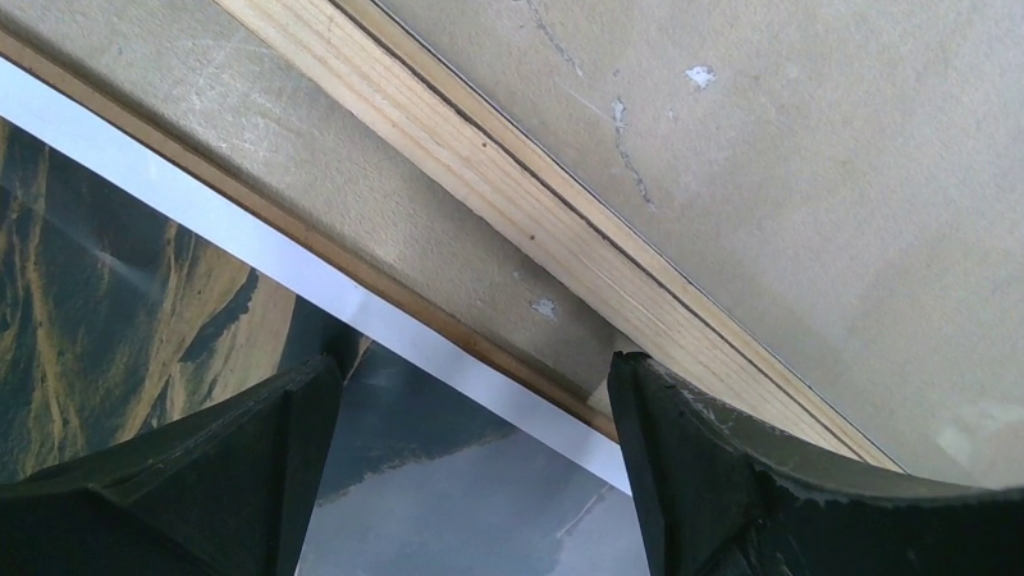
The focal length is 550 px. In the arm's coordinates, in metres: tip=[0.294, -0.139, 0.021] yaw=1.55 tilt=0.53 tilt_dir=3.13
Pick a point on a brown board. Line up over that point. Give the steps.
Brown board: at (378, 275)
Where the gripper would land: (478, 359)
Gap right in the image ~ -0.026 m
Gap up in the image ~ 0.023 m
Image right, in the arm's axes = (cos(yaw), sin(yaw)) = (cos(1.55), sin(1.55)) = (0.021, 1.000)
Image up, in the arm's axes = (-sin(yaw), cos(yaw)) = (-1.000, 0.021)
Move = gap right * image right + gap up * image up = -0.026 * (0.021, 1.000) + 0.023 * (-1.000, 0.021) = (-0.024, -0.026) m
New position = tip + move = (0.294, -0.139) + (-0.024, -0.026) = (0.270, -0.165) m
Distance to move = sqrt((-0.024)**2 + (-0.026)**2) = 0.035 m
Lined up already (within 0.02 m)? 0.035 >= 0.02, so no
